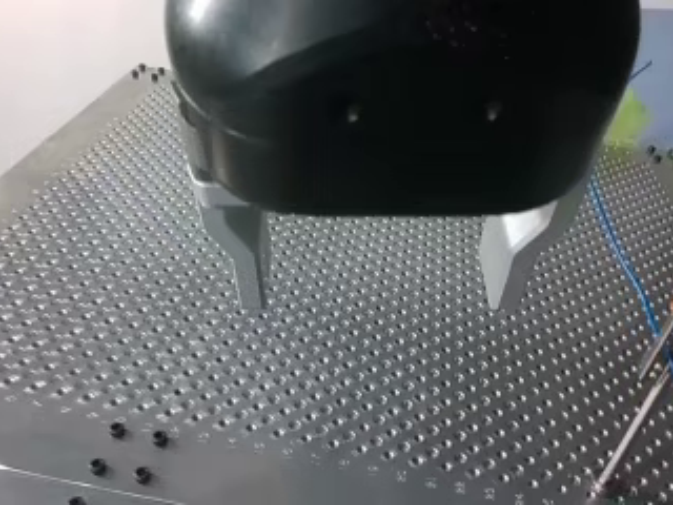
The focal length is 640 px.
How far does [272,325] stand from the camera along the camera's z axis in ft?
1.79

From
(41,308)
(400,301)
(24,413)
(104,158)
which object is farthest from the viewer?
(104,158)

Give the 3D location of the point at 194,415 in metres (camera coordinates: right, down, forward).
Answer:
(-0.102, 0.117, 0.456)

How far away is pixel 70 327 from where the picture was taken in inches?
20.28

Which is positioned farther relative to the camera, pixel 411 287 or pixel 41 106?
pixel 41 106

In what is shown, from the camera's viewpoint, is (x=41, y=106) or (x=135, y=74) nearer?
(x=135, y=74)

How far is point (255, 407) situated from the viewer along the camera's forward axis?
469 millimetres

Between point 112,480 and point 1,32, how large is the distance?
132.4 cm

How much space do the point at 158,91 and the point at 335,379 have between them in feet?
1.94

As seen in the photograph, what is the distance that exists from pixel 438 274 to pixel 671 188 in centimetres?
41.9

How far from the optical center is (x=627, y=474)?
1.506 feet

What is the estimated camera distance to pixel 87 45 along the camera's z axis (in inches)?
54.97

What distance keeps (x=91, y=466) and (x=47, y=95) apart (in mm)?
1286

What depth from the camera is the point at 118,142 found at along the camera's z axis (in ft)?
2.57

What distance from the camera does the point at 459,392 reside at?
505 mm

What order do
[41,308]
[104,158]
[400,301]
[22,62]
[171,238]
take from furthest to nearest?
1. [22,62]
2. [104,158]
3. [171,238]
4. [400,301]
5. [41,308]

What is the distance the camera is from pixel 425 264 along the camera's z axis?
0.65 metres

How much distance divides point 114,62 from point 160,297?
102.6 centimetres

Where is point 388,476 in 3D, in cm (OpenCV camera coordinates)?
(3.5, 15.3, 43.3)

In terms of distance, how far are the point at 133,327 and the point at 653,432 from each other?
420mm

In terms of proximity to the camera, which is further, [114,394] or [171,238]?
[171,238]

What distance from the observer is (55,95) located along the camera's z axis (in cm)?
148.0

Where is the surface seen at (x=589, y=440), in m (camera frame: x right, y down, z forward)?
(0.191, 0.142, 0.482)
